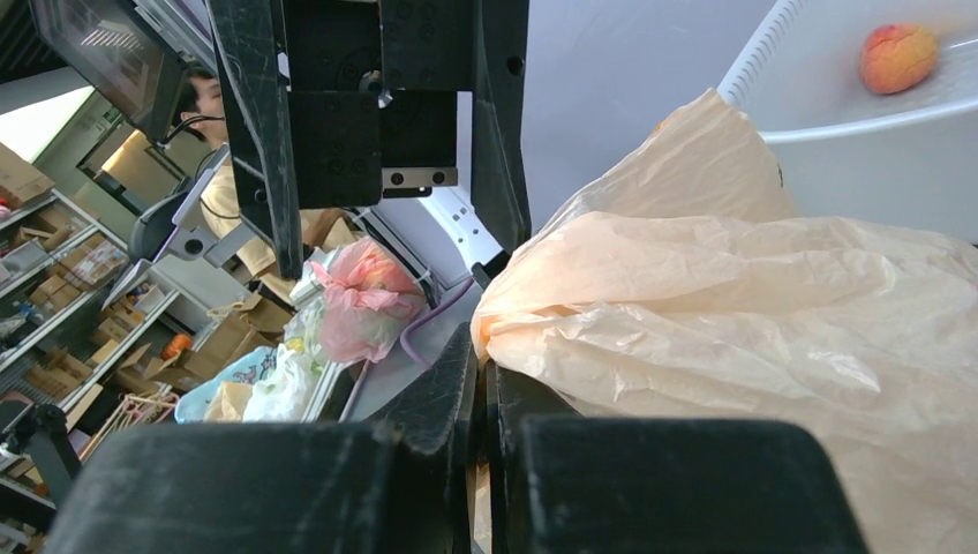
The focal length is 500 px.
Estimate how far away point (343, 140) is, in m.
0.21
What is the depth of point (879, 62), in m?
0.50
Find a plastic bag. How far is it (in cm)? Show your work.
Location: (371, 294)
Opposite edges: (321, 325), (409, 278)
Size in pixels = √((409 − 321)² + (325 − 278)²) = 100 px
Actual size ≈ 17.3 cm
Distance from the camera = focal length × actual size / size in pixels = 500 × 17.3 / 100 = 86.5 cm
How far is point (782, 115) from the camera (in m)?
0.49
